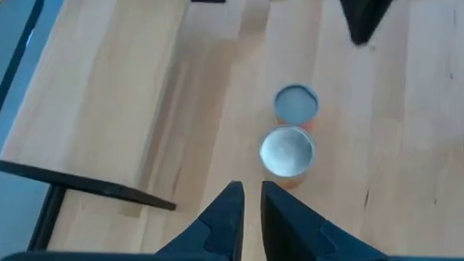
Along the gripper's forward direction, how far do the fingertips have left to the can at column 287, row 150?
9.8 in or so.
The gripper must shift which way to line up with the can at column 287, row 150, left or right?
Right for the can at column 287, row 150.
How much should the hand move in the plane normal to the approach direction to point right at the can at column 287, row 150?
The gripper should go 2.7 in to the right and 3.2 in down.
